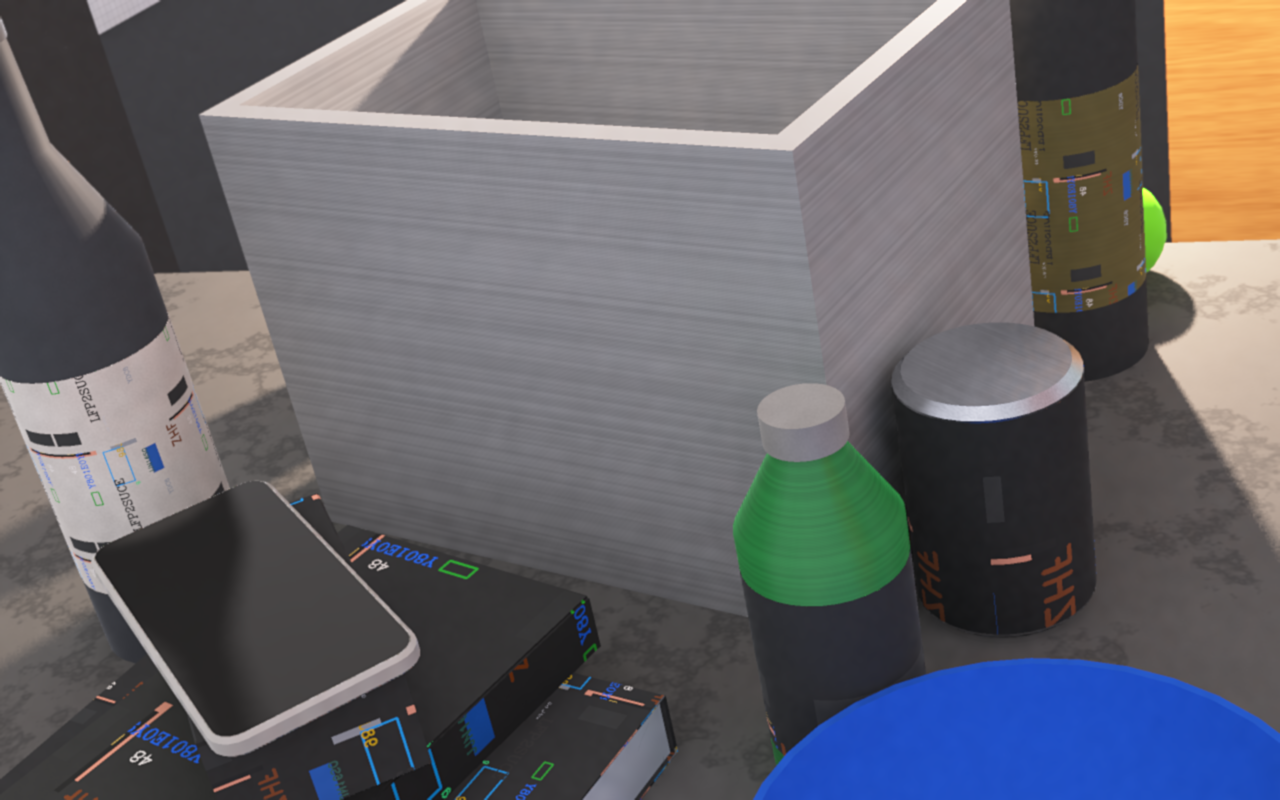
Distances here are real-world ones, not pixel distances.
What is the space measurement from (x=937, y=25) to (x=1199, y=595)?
0.254m

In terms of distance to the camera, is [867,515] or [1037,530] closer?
[867,515]

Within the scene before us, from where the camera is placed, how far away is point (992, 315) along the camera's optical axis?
783mm

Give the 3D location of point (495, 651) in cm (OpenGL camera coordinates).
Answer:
(-5.5, -9.7, -66.2)

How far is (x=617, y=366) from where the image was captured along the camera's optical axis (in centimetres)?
70.7

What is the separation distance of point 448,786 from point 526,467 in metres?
0.179

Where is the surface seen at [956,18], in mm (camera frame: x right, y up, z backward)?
(130, 157, -708)

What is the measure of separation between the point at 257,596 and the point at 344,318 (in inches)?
7.63

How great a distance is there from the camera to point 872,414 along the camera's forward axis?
2.264ft

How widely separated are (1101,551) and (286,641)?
35.0 cm

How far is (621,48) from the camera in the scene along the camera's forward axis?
86.2 centimetres

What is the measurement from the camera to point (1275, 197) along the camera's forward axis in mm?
1852

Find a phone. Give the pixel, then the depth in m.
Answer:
(252, 616), 0.614 m

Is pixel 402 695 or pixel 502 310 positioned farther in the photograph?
pixel 502 310

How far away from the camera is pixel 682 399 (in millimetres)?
697

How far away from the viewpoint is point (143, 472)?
0.746 metres

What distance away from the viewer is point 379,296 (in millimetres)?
765

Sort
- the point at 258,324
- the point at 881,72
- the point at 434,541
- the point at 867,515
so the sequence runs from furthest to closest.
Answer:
the point at 258,324
the point at 434,541
the point at 881,72
the point at 867,515
